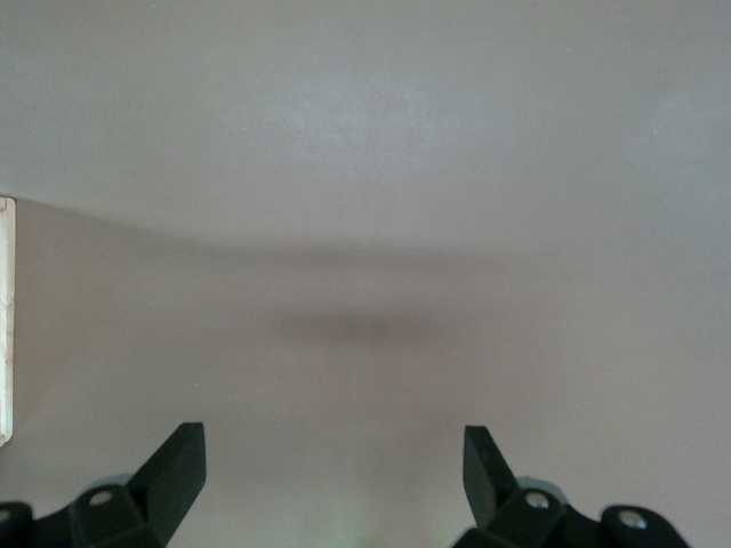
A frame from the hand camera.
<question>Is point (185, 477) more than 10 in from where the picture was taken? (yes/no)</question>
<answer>No</answer>
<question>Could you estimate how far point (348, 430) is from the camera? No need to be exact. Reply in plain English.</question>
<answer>24 in or so.</answer>
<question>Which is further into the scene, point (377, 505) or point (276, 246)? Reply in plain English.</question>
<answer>That's point (377, 505).</answer>
